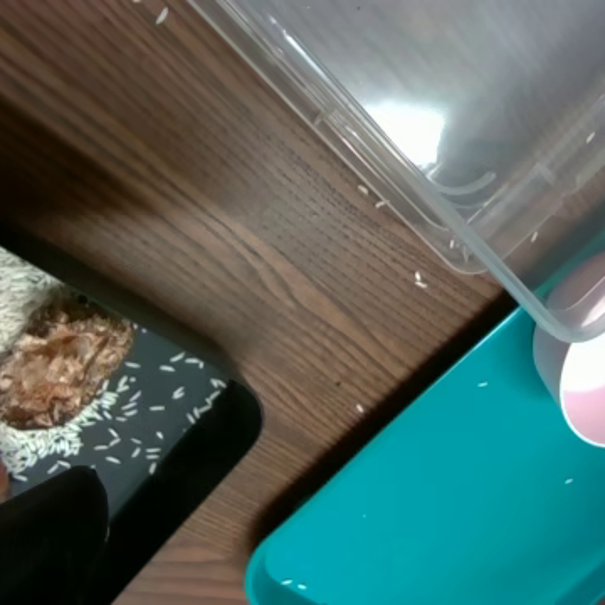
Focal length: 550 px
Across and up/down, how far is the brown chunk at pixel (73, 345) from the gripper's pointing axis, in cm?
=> 11.8cm to the left; 3.8cm down
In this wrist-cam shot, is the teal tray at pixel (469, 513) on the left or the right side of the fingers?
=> right
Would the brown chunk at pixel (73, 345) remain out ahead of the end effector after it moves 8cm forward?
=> yes
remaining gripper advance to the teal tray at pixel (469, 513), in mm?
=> 204mm
